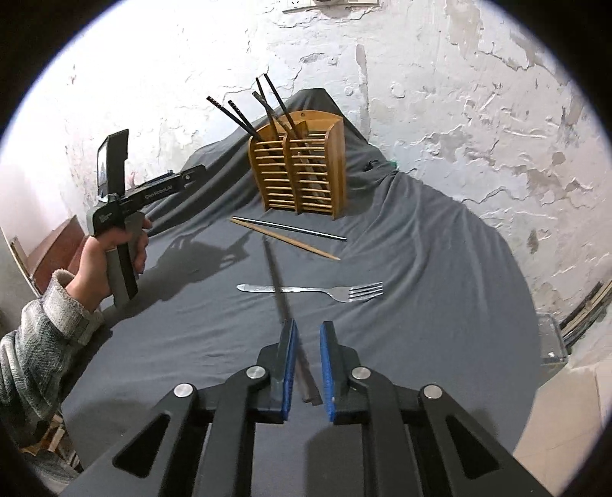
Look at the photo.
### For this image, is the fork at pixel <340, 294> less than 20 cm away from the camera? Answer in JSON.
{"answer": false}

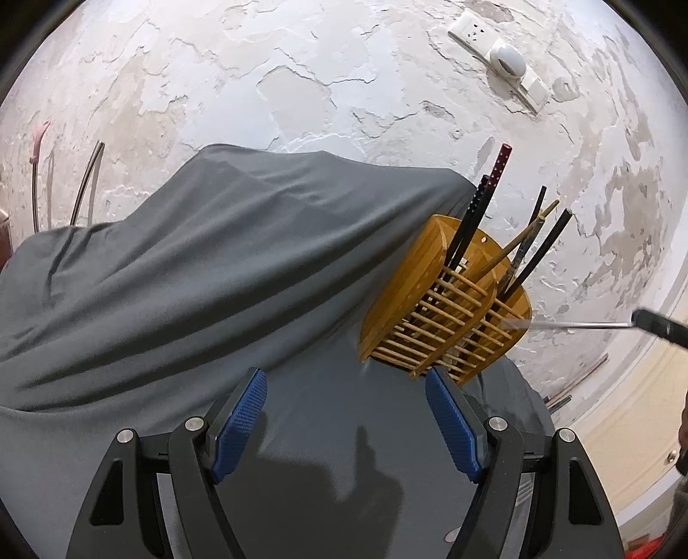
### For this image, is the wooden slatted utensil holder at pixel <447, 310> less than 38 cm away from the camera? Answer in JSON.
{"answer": true}

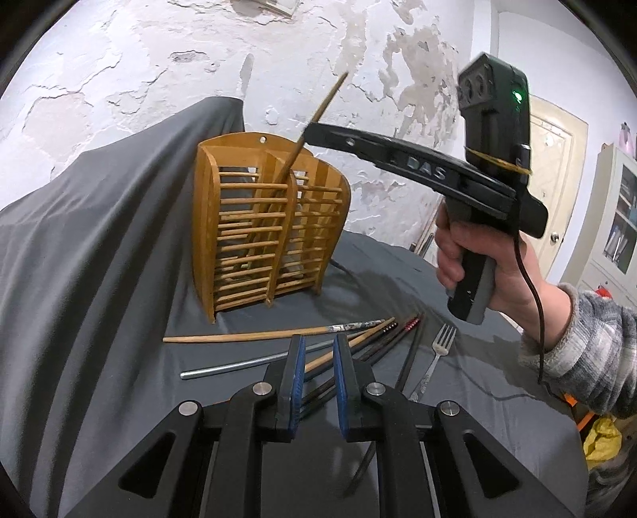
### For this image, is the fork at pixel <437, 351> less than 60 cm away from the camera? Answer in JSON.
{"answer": true}

